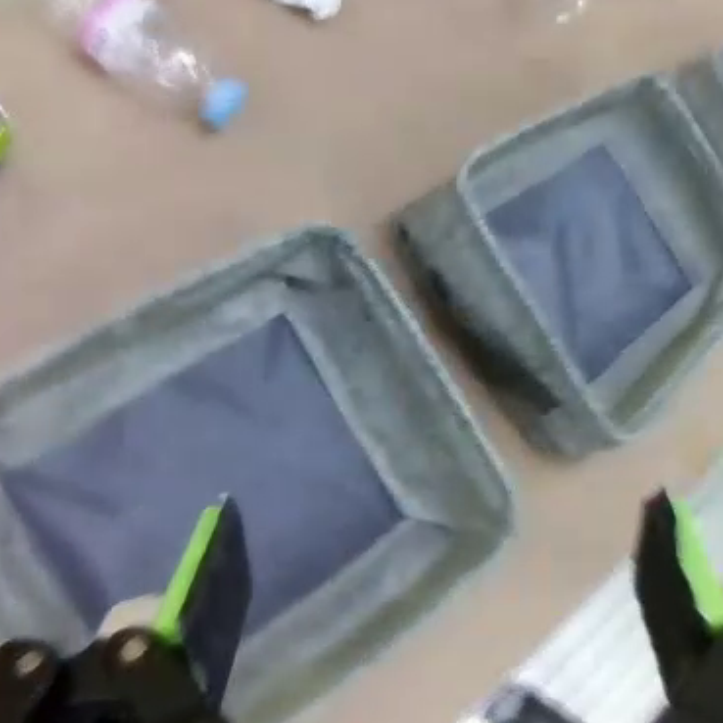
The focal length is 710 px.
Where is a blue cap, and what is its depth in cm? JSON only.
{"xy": [222, 104], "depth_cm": 44.3}
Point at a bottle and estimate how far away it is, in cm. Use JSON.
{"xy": [122, 28], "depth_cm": 41.1}
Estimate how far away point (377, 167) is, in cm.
52.0
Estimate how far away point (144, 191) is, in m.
0.441
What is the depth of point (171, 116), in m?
0.461
